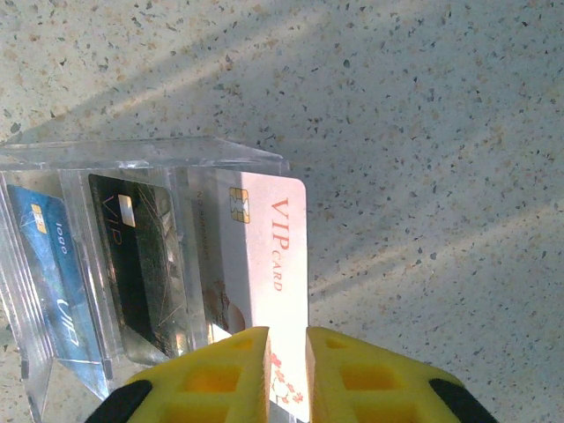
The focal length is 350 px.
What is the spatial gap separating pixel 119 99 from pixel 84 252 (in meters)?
0.07

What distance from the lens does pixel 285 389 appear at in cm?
11.7

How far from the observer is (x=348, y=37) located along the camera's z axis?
0.15 metres

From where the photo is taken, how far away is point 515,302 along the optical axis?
20.5cm

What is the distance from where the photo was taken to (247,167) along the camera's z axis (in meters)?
0.10

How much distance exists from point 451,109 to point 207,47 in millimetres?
116

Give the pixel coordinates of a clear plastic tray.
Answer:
[151,154]

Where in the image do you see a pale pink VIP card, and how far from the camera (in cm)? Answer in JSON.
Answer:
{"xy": [274, 256], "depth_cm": 9.8}

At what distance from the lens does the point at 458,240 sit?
187mm

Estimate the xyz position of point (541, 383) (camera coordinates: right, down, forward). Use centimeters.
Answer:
(17.2, 11.3, 22.8)

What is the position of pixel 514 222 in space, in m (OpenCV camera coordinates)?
(0.127, 0.004, 0.188)

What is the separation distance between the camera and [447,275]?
0.19m

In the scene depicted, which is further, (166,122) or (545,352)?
(545,352)

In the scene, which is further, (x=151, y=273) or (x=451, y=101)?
(x=451, y=101)

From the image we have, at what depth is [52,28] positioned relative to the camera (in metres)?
0.13

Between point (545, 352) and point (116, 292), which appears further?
point (545, 352)

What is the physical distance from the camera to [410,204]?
0.580 feet

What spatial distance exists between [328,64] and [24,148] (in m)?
0.13

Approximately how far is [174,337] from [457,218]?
0.15m
